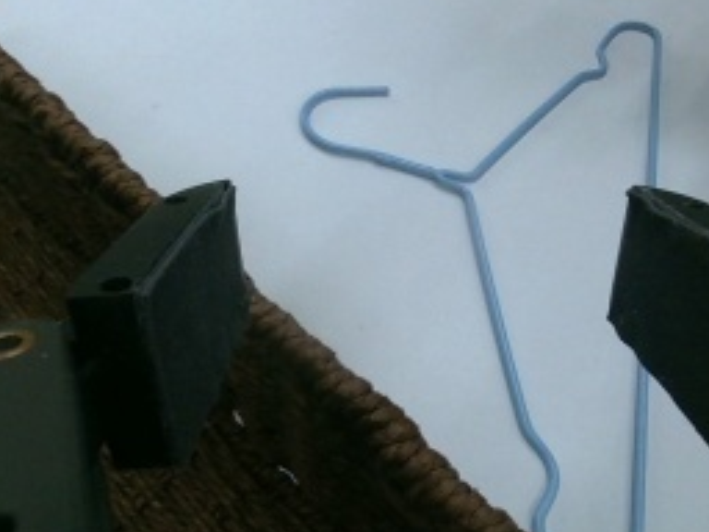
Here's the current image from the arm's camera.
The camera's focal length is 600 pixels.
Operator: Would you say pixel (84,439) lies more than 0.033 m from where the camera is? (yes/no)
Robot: Yes
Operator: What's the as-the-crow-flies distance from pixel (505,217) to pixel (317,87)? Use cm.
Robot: 13.2 cm
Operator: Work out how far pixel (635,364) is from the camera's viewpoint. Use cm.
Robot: 26.7 cm
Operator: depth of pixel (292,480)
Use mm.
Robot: 215 mm
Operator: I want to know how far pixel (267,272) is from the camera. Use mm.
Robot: 276 mm
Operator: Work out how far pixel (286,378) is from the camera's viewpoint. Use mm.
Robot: 137 mm
